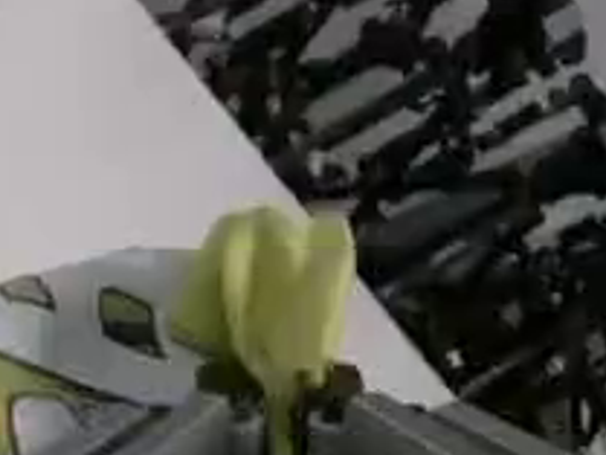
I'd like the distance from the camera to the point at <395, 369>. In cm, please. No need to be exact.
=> 75 cm from the camera.
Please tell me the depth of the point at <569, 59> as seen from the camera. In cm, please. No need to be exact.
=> About 142 cm.
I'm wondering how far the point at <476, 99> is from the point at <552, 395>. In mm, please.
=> I'd say 482 mm.
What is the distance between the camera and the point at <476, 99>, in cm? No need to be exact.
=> Depth: 151 cm.
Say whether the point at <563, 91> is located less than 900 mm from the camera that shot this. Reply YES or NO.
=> NO
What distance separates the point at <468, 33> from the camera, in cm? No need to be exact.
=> Around 138 cm.
